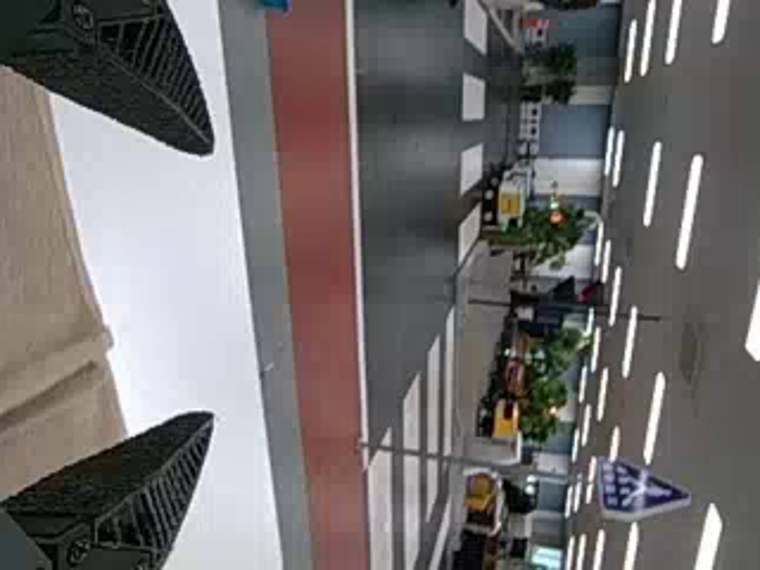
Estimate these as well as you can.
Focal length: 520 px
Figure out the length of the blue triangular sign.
around 0.48 meters
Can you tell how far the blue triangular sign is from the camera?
around 2.91 meters
